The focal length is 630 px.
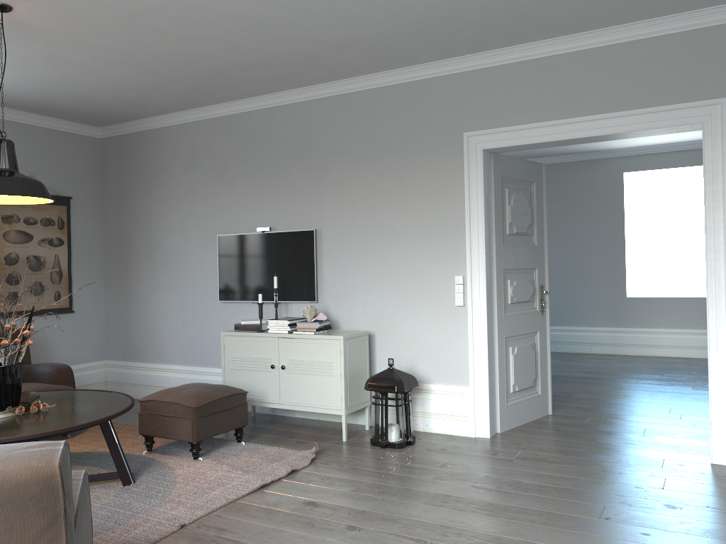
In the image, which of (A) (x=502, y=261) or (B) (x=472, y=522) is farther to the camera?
(A) (x=502, y=261)

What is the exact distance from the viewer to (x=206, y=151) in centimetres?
580

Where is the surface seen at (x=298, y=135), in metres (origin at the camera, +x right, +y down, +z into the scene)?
(-0.54, -1.11, 5.29)

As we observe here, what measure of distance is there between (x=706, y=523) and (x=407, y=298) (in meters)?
2.46

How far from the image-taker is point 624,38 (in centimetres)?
402

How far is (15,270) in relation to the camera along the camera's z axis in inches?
222

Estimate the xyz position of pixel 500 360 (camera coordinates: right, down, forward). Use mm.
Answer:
(1013, 687, 4642)

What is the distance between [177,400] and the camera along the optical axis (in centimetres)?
409

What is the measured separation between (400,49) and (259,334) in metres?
2.35

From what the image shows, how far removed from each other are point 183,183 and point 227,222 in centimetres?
67

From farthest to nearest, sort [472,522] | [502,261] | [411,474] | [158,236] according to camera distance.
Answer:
1. [158,236]
2. [502,261]
3. [411,474]
4. [472,522]

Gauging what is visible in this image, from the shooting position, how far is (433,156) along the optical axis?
470 centimetres

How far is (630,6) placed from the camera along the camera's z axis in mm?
3688

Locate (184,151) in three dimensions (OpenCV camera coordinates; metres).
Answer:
(-1.68, -1.10, 5.94)

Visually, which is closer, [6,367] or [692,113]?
[6,367]

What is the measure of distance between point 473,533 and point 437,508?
1.13 feet

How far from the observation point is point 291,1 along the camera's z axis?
351 centimetres

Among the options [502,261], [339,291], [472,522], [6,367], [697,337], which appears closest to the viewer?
[472,522]

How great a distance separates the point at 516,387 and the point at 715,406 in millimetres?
1379

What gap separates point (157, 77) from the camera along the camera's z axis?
4.81 metres

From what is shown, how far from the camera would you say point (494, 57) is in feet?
14.5

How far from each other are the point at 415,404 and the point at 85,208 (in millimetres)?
3921
